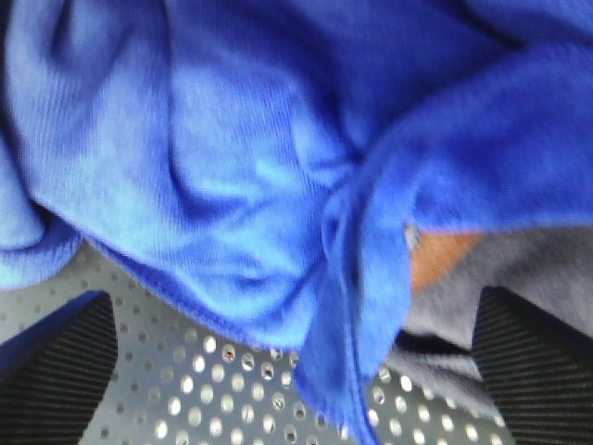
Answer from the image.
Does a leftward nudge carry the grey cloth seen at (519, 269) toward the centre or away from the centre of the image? Toward the centre
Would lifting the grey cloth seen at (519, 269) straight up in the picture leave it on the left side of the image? No
